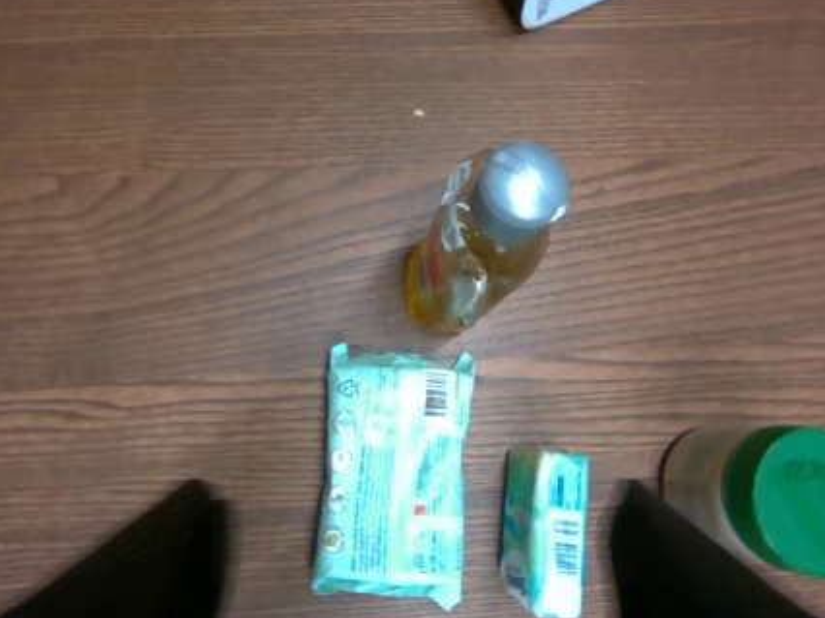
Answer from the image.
Question: If a robot used the packet seen at 401,398's position as its estimate of where the jar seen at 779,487 is, which way would that estimate be off in the image, left or right?
Answer: left

Question: Would the test x > width / 2 evaluate to true for the jar?
Answer: yes

